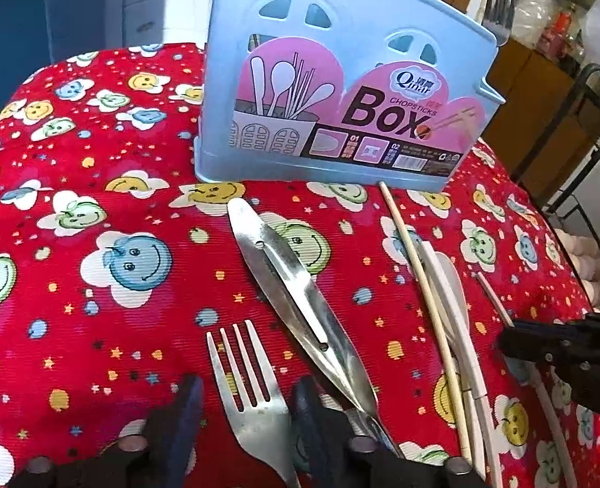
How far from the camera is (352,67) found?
140 mm

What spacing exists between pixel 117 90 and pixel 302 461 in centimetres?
31.1

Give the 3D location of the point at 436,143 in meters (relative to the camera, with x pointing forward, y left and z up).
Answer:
(0.193, -0.091, 0.068)

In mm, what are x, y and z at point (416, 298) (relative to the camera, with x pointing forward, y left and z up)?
(162, -62, -27)

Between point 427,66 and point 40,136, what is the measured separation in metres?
0.268

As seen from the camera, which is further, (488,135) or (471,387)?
(488,135)

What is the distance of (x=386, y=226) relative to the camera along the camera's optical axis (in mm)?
184

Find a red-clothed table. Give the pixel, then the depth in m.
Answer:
(60,360), 0.094 m

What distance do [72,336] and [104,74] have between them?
27.8 cm

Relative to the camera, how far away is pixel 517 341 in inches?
6.15

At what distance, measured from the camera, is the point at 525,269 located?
222 millimetres

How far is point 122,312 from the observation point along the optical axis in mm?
113

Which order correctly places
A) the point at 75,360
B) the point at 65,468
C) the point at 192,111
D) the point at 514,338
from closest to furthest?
the point at 65,468
the point at 75,360
the point at 514,338
the point at 192,111

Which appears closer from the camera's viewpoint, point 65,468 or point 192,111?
point 65,468

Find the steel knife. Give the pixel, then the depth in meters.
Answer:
[290, 301], 0.136 meters

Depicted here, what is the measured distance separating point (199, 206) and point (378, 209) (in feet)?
0.337

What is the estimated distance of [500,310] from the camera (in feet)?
0.597

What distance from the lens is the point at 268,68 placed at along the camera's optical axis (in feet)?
0.446

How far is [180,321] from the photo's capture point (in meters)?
0.121
